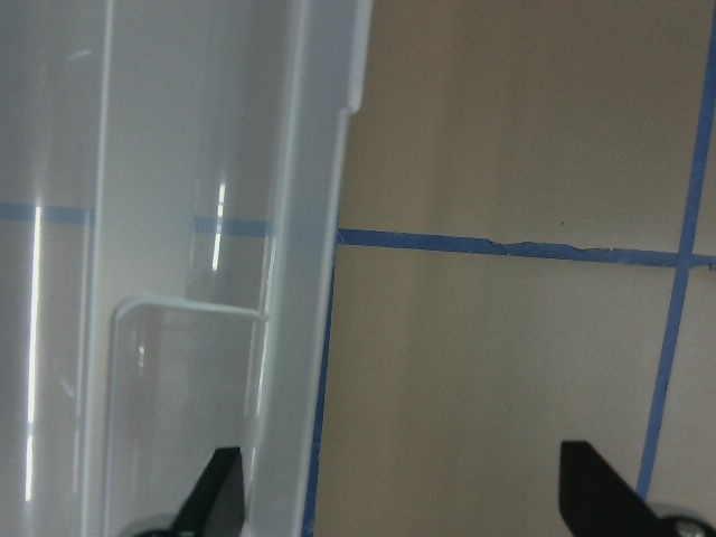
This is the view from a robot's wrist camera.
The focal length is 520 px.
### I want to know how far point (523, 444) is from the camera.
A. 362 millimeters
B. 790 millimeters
A.

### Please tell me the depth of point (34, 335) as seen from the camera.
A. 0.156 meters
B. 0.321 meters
B.

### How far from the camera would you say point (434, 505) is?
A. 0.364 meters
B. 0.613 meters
A.

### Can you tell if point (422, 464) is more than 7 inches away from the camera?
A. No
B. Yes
B.

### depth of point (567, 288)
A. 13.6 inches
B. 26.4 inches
A.

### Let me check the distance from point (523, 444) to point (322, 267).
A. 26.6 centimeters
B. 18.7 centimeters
B.

